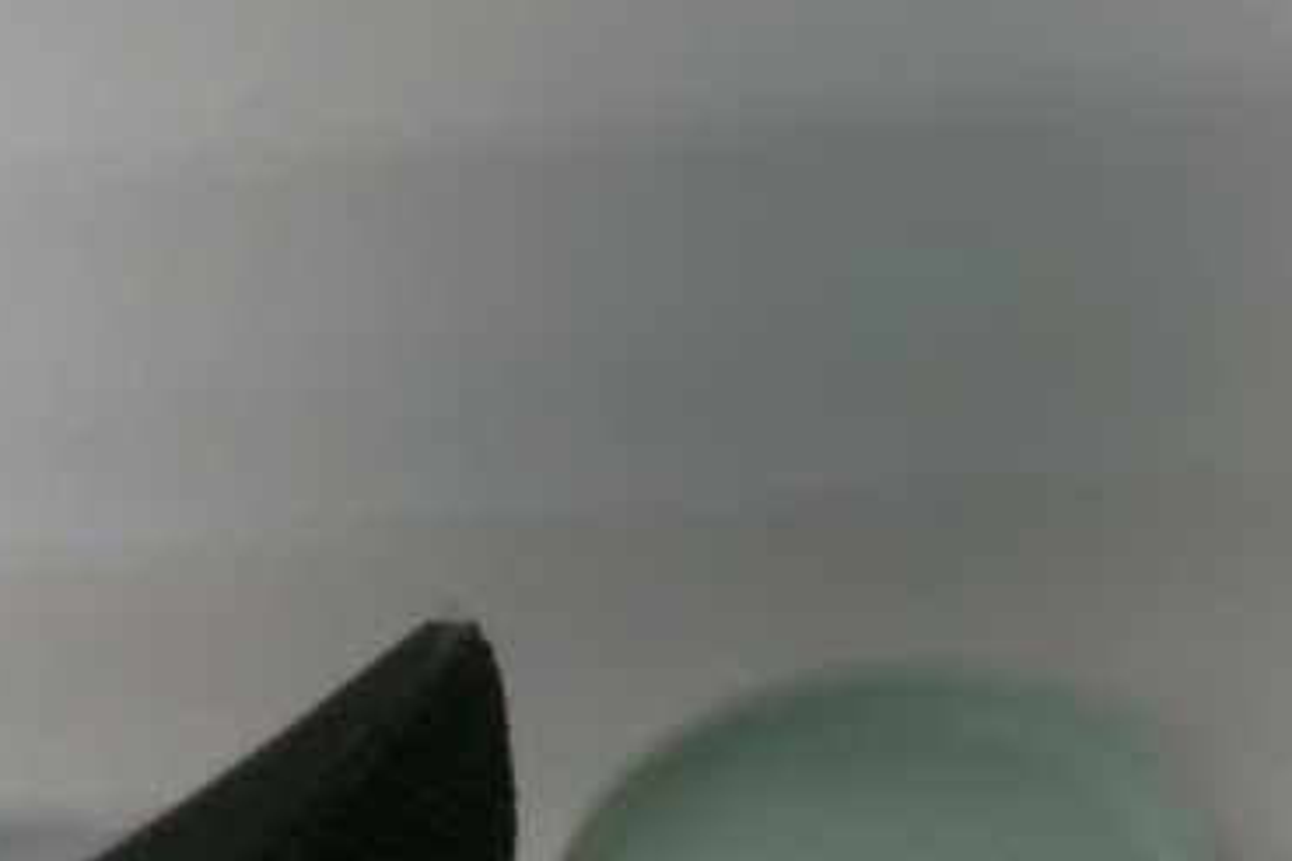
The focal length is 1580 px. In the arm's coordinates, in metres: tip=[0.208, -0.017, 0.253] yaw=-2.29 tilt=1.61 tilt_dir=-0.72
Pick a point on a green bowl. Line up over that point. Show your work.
Green bowl: pixel (880, 810)
Where the gripper would land: below the image
Gap right in the image ~ -0.035 m
Gap up in the image ~ 0.331 m
Image right, in the arm's axes = (cos(yaw), sin(yaw)) = (cos(-2.29), sin(-2.29)) = (-0.659, -0.752)
Image up, in the arm's axes = (-sin(yaw), cos(yaw)) = (0.752, -0.659)
Move = gap right * image right + gap up * image up = -0.035 * (-0.659, -0.752) + 0.331 * (0.752, -0.659) = (0.272, -0.192) m
Target = tip + move = (0.208, -0.017) + (0.272, -0.192) = (0.480, -0.209) m
Length of the move = sqrt(0.272**2 + (-0.192)**2) = 0.333 m
Lined up before moving (within 0.02 m)? 0.333 >= 0.02, so no
